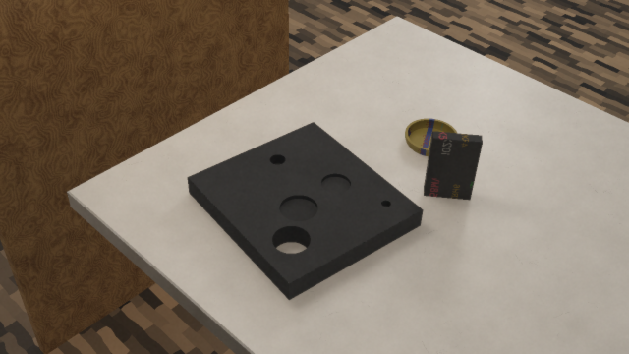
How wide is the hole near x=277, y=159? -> 2 cm
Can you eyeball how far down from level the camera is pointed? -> 41°
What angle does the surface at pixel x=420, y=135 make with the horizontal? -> 1°
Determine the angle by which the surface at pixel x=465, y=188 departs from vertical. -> 0°
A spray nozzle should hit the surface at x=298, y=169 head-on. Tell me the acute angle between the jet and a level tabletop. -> 90°
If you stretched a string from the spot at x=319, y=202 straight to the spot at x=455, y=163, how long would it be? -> 17 cm
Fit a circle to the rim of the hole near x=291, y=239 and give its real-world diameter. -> 4 cm
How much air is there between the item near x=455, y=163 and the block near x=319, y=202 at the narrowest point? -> 4 cm
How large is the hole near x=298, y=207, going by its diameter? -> 5 cm
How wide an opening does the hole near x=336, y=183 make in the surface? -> 4 cm
